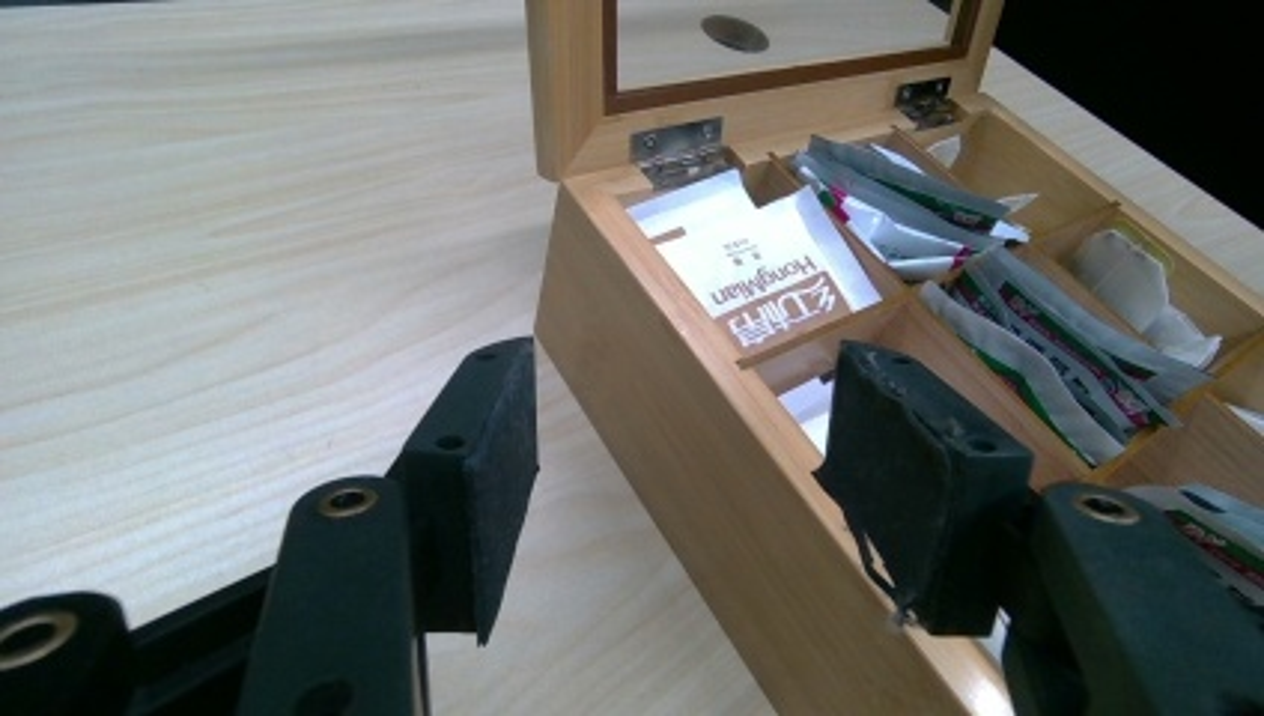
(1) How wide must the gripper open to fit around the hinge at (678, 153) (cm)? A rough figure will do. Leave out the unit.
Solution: 2
